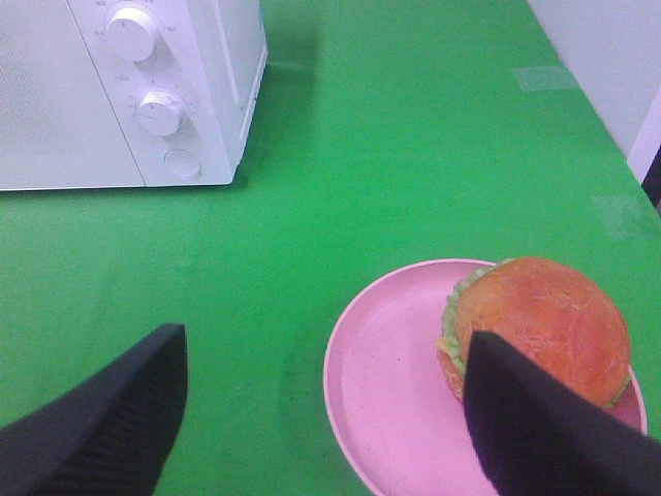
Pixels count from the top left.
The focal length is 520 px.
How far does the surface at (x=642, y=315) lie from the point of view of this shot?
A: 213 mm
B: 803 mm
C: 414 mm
C: 414 mm
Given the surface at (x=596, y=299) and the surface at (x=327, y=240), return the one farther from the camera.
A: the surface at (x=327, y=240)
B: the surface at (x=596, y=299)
A: the surface at (x=327, y=240)
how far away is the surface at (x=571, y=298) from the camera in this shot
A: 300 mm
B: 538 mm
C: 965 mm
A: 300 mm
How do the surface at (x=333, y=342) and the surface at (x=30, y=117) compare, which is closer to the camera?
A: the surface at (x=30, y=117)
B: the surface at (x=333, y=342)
B: the surface at (x=333, y=342)
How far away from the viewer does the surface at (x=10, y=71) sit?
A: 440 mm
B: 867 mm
A: 440 mm
